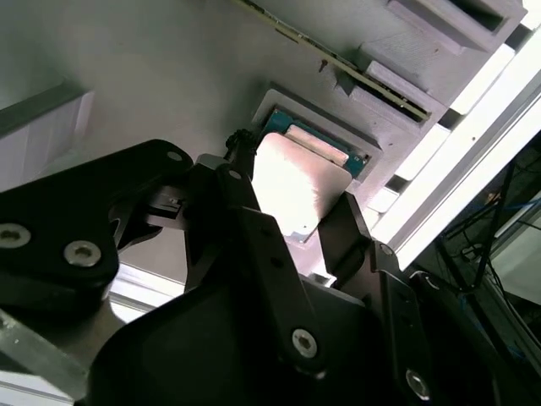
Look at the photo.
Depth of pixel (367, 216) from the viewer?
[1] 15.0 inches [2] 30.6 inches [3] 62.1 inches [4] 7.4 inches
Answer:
[4]
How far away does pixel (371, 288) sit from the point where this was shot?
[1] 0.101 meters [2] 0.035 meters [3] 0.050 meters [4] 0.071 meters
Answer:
[1]
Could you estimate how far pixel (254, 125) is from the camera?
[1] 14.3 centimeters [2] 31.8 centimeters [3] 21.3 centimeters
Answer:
[1]
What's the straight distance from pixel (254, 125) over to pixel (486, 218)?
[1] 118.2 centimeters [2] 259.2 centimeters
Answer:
[1]
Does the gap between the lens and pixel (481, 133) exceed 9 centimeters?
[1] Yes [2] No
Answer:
[1]
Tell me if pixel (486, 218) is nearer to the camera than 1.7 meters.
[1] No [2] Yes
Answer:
[2]
